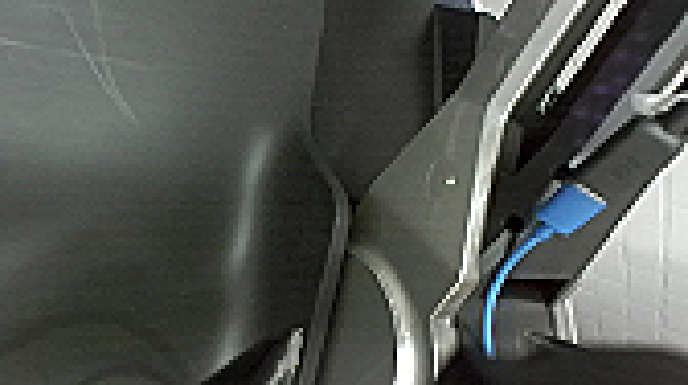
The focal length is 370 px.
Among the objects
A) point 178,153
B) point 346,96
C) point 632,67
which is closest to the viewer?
point 632,67

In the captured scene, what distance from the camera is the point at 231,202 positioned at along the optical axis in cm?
19.7

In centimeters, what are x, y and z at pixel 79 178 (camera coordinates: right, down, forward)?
(-11.0, -1.0, 15.5)

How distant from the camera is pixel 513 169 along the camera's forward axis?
7.06 inches

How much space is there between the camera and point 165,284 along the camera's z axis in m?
0.177

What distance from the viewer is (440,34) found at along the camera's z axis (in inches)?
15.80

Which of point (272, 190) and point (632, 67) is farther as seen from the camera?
point (272, 190)

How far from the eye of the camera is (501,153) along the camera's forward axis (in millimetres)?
179

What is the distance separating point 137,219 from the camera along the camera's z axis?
0.169 meters

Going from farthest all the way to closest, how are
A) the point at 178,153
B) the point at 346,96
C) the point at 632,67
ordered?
the point at 346,96
the point at 178,153
the point at 632,67

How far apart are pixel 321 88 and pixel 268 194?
11.7cm

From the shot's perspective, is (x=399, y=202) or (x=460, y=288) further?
(x=399, y=202)

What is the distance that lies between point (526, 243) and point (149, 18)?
0.201 metres

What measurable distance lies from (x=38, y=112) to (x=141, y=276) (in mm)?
80

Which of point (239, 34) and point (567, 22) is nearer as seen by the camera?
point (567, 22)

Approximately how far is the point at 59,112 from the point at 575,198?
0.689 feet

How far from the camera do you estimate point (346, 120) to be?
0.974 feet

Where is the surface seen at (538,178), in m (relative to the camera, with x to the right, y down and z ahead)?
(0.089, -0.011, 0.163)

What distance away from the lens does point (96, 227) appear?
159mm

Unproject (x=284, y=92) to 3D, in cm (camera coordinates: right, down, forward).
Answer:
(-3.3, -6.7, 22.3)

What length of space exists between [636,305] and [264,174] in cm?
136.4

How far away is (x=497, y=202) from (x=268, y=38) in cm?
15.7

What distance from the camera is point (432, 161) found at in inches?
7.43
